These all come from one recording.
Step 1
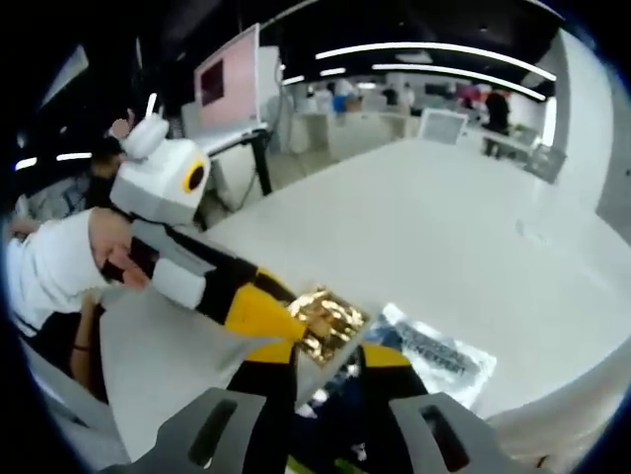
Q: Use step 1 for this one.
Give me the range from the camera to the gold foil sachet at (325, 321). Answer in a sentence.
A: I'd estimate 0.177 meters.
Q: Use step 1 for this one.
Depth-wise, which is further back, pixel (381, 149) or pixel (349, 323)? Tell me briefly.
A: Pixel (381, 149), I'd say.
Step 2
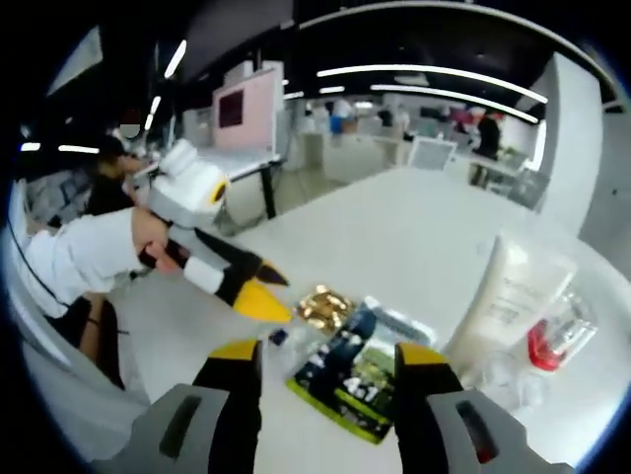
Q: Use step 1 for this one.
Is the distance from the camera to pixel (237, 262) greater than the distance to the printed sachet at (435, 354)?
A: Yes
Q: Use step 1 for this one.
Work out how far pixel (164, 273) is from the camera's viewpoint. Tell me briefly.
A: 0.092 meters.
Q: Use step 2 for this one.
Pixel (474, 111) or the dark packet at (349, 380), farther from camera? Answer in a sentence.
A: Pixel (474, 111) is further away.
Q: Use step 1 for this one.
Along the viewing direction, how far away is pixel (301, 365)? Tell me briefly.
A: Roughly 0.147 meters from the viewpoint.
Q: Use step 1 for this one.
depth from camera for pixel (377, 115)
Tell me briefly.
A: Roughly 2.013 meters from the viewpoint.
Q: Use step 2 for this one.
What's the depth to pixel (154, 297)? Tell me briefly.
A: Roughly 0.271 meters.
